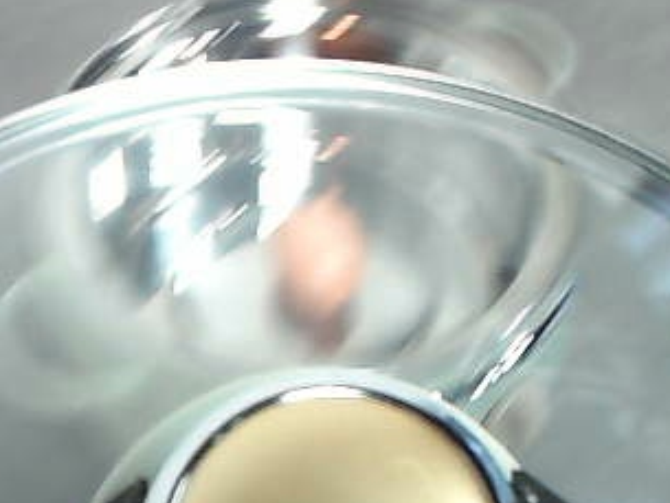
Check whether the distance from the camera to pixel [249, 168] exceeds 15 centimeters. Write 1 for yes and 0 for no.
1

Quick one: pixel [471, 431] or pixel [225, 84], which is farther out from the camera?
Pixel [225, 84]

Report the depth value at pixel [376, 420]. I need it in centimetres.
11.1 centimeters

What's the distance to pixel [668, 69] from the camera position, in centimetres?
67.4 centimeters

Between pixel [660, 75] and pixel [668, 69], what's the distance, in centimetres?
0.9 centimeters

So how far away from us is pixel [660, 75] in this picture, in centimetres?
67.1 centimeters

Find the real distance, not the image one, between pixel [225, 84] and pixel [222, 185]. I need it in centimetres.
2.1 centimeters

